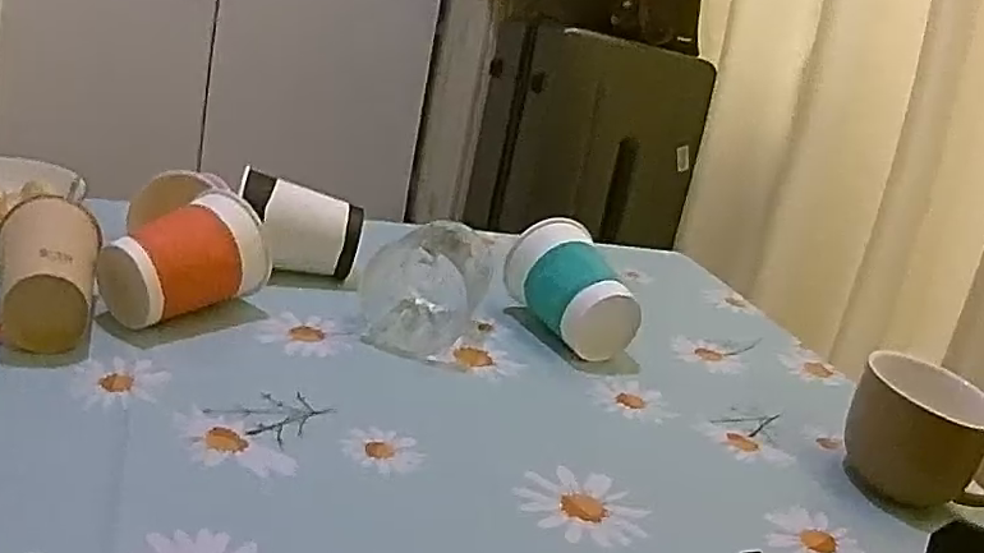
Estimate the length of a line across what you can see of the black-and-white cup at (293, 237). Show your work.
True size ≈ 6.3 cm
Endpoints: (283, 273), (308, 188)
Size in the image = √((308 − 283)² + (273 − 188)²) = 89 px
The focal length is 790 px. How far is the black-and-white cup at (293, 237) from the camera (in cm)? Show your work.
Depth = focal length × true size / size in the image = 790 × 6.3 / 89 = 55.9 cm
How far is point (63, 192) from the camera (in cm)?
60.1
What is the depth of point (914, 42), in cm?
95.9
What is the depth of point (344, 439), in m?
0.388
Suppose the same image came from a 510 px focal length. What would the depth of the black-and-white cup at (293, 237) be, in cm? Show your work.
Depth = focal length × true size / size in the image = 510 × 6.3 / 89 = 36.1 cm
